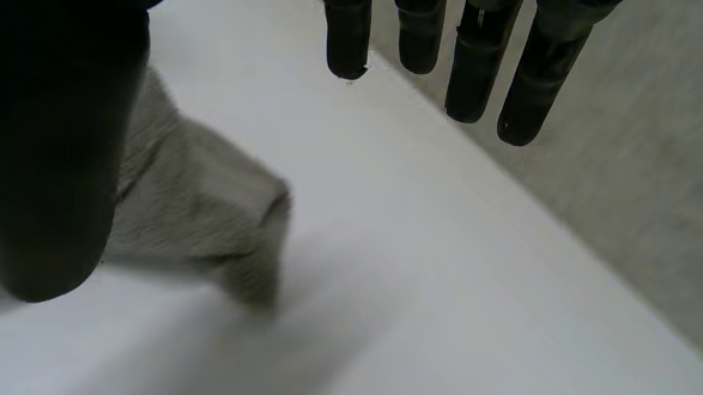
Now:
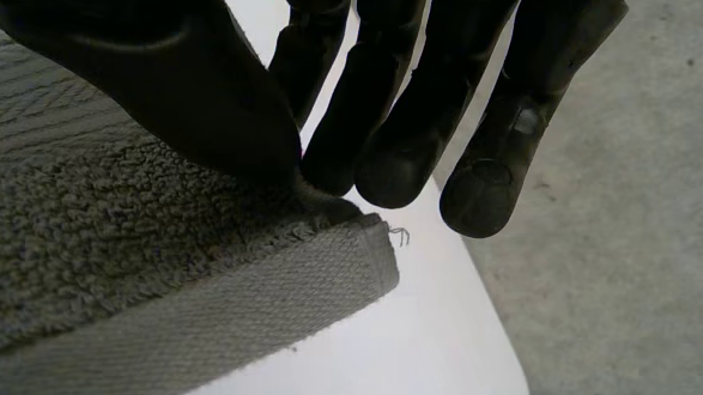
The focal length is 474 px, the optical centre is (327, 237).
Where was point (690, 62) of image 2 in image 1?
out of view
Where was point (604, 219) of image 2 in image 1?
out of view
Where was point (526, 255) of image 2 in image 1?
[694, 284]
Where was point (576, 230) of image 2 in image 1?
out of view
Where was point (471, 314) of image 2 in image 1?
[664, 348]
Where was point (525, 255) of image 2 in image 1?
[693, 284]
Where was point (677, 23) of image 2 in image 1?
out of view
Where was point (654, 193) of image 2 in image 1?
out of view
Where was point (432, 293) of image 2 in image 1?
[626, 342]
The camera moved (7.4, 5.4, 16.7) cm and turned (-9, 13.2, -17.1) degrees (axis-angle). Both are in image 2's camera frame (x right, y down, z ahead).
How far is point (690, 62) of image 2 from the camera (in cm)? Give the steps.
Match in image 1: out of view, so can't triangulate
Estimated depth ≈ 41.9 cm
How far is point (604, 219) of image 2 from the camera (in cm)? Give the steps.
Match in image 1: out of view, so can't triangulate
Estimated depth ≈ 48.9 cm
